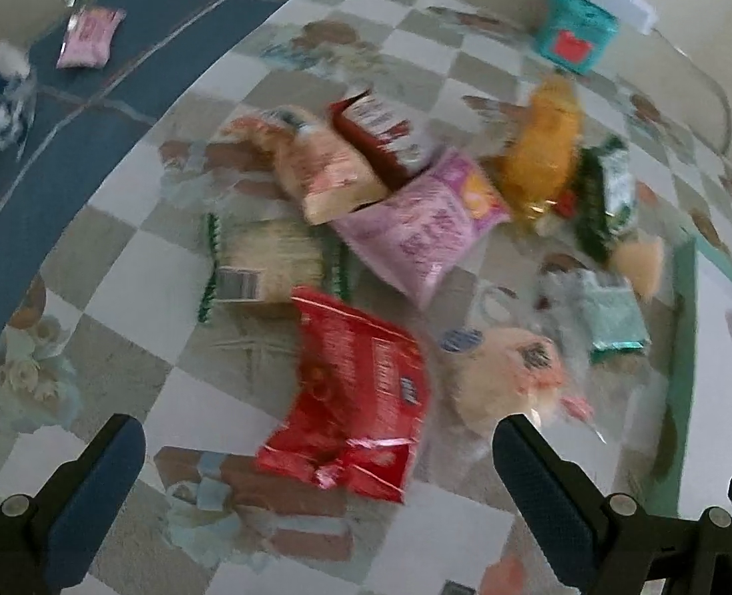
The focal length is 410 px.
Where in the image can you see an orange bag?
[546, 142]

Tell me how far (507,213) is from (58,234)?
1.172 ft

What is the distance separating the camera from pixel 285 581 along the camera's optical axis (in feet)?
0.642

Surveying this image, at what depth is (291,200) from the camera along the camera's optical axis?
29.8cm

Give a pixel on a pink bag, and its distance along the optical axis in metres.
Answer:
(420, 229), 0.263 metres

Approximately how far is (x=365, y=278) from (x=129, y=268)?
0.169 meters

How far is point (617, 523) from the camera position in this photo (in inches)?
2.36

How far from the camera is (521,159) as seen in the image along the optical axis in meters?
0.278

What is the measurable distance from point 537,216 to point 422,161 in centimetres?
10.3

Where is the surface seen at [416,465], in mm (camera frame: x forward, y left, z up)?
(237, -33, -103)

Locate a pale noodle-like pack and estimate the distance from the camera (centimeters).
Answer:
(269, 262), 26.2 centimeters

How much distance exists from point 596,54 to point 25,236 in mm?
616

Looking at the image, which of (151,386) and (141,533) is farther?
(151,386)

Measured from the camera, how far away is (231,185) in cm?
29.6

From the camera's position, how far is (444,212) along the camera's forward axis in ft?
0.894

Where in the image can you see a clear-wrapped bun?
(506,369)

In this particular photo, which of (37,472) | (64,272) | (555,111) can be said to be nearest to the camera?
(37,472)

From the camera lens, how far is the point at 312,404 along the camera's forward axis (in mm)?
224

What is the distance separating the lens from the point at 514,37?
1.499 ft

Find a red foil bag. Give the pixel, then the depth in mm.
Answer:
(353, 409), 214 mm

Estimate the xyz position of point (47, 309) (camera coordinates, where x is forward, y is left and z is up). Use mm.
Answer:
(233, 230, -9)
